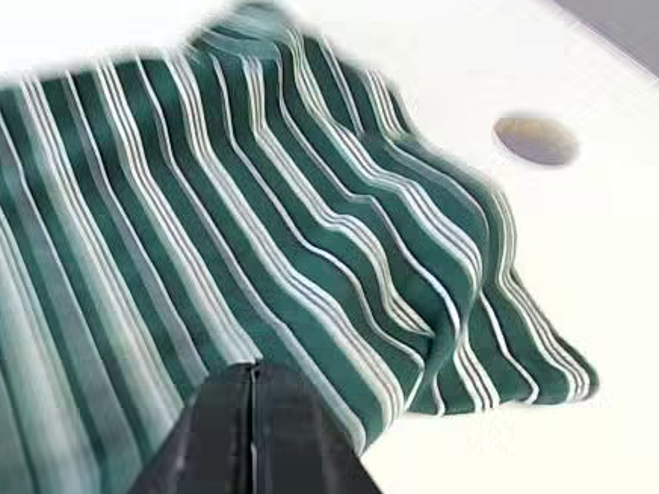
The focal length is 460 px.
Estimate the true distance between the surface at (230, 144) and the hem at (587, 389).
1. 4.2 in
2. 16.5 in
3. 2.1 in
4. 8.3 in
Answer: 4
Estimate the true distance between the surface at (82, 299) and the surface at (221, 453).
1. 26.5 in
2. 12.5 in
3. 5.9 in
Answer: 3
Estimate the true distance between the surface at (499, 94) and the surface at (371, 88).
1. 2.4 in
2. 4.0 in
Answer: 2
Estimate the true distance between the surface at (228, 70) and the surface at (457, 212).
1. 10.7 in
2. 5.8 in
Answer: 2
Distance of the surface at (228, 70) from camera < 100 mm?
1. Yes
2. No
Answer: 2
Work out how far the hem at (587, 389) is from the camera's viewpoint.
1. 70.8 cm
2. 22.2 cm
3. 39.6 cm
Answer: 2
